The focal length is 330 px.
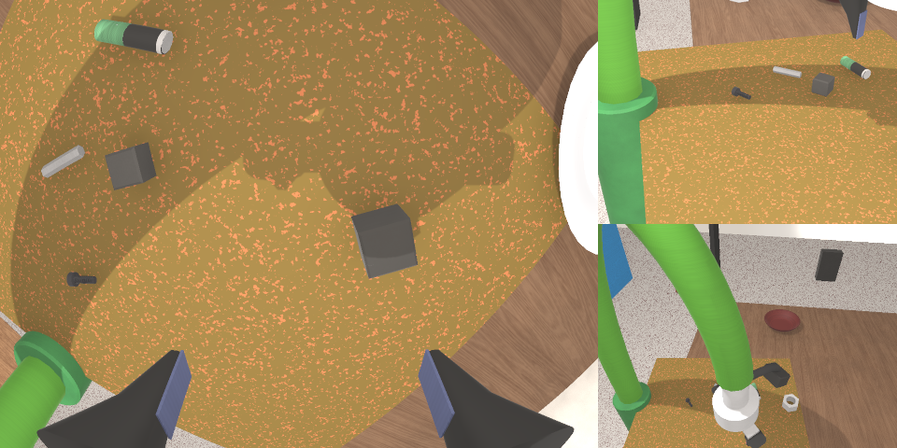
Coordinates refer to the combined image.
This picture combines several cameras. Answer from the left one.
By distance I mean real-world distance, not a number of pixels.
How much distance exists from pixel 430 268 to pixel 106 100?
0.241m

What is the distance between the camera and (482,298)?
22.3 centimetres

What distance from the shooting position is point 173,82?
17.4cm

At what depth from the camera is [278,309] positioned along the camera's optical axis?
0.226 meters

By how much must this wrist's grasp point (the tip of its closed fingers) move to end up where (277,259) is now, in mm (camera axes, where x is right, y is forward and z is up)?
(-16, 111, 25)

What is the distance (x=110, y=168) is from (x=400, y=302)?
209 millimetres

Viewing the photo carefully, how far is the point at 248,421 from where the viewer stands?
0.274 meters

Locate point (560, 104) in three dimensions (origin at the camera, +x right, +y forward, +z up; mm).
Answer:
(182, 170, 85)

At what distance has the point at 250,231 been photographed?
20.6 centimetres

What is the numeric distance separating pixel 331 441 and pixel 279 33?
0.353m

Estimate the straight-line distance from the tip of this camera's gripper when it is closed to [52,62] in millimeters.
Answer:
242

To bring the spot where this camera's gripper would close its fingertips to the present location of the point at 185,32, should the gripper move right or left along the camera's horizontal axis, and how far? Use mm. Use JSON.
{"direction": "left", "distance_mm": 69}

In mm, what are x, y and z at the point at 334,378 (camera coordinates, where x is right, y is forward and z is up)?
(28, 251, -127)

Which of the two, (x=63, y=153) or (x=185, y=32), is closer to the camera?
(x=185, y=32)

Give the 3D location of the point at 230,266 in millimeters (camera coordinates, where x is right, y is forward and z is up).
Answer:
(-45, 215, -28)

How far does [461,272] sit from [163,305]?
0.219 m

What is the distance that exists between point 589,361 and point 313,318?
0.348 m

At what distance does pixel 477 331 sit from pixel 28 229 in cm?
37.9

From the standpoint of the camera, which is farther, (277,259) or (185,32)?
(277,259)

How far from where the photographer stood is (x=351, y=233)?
0.205 metres

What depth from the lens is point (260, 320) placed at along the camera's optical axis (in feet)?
0.754

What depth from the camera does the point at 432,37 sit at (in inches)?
6.34

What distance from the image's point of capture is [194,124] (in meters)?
0.183
